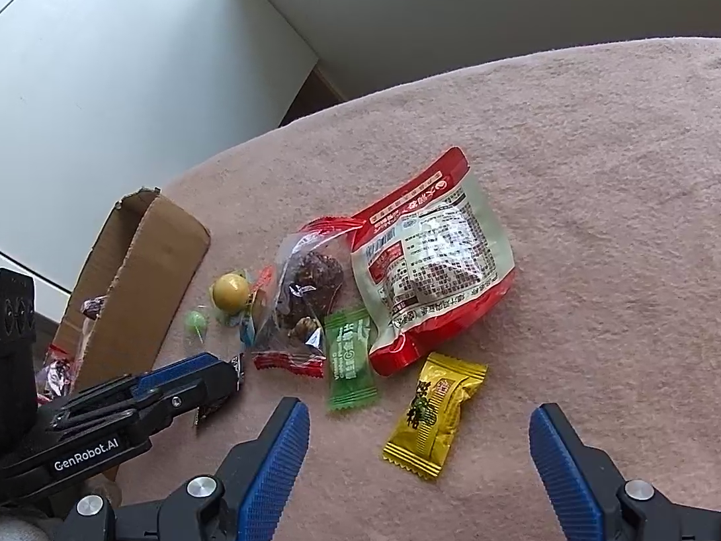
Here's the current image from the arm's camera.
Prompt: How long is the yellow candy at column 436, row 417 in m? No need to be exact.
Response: around 0.05 m

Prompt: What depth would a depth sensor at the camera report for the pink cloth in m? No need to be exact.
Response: I'd estimate 0.12 m.

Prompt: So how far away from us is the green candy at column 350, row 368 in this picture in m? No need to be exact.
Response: Roughly 0.18 m.

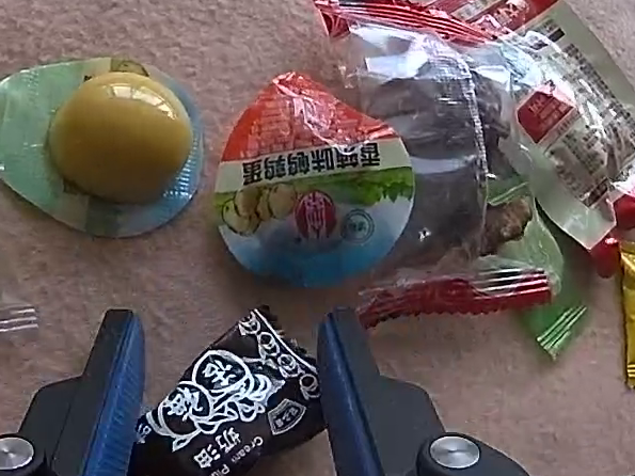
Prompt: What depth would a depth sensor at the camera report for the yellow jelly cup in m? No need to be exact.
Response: I'd estimate 0.13 m.

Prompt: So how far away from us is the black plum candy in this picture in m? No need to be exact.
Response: Roughly 0.11 m.

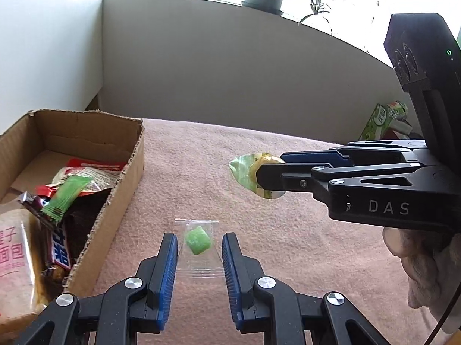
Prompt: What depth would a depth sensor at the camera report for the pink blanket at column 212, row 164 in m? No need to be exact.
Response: I'd estimate 0.29 m.

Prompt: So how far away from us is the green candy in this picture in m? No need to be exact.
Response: Roughly 0.12 m.

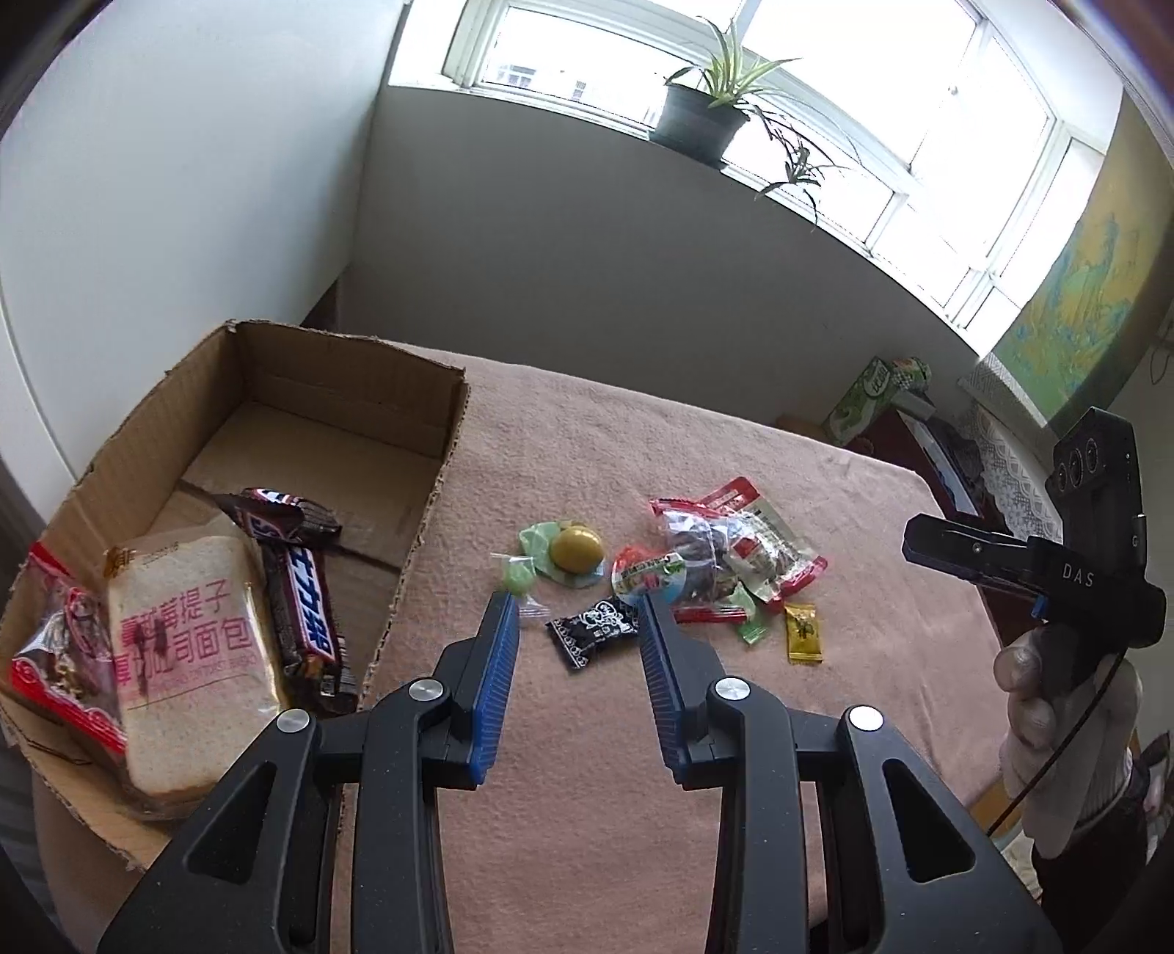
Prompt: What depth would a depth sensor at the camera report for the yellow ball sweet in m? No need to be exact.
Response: I'd estimate 0.24 m.

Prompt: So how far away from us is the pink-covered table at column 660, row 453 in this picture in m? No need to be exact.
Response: Roughly 0.34 m.

